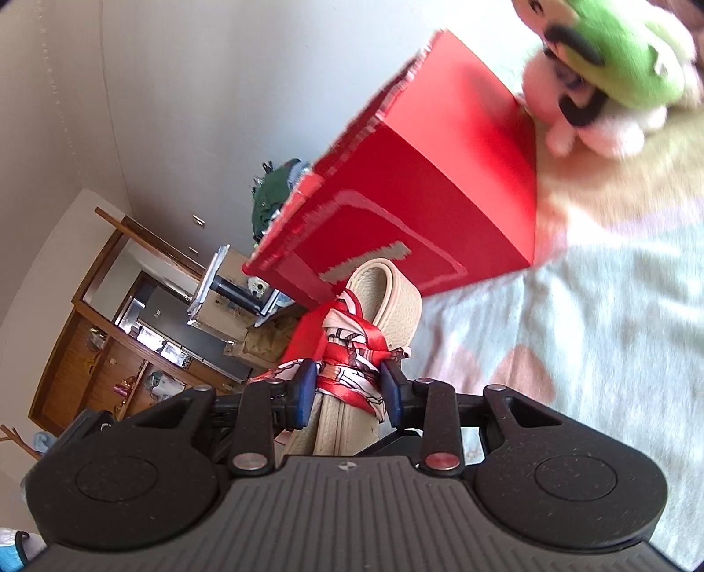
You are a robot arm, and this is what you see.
Question: Where in the image can you see an open red box?
Answer: x=418, y=198

